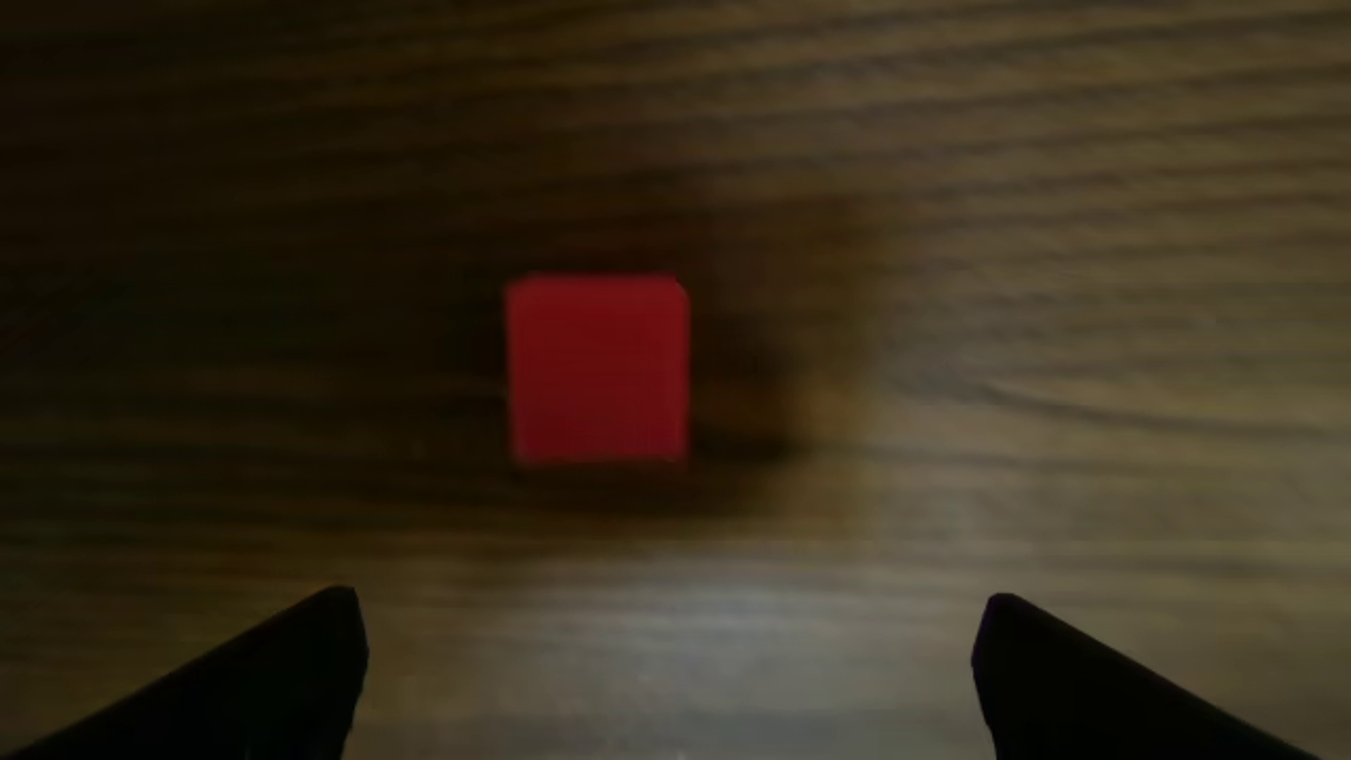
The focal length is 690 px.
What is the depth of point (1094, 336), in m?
0.140
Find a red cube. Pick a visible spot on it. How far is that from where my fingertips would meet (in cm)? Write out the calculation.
Where the fingertips would meet: pixel (662, 635), depth ~ 9.6 cm
Red cube: pixel (598, 368), depth ~ 10.7 cm
Forward = object depth - fingertip depth = 10.7 - 9.6 = 1.1 cm
Right of the fingertips ~ -1.0 cm
Down from the fingertips ~ -3.8 cm
Total distance = sqrt(forward**2 + right**2 + down**2) = sqrt(1.1**2 + (-1.0)**2 + (-3.8)**2) = 4.1 cm
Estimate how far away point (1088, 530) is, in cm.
14.5
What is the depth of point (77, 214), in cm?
11.8
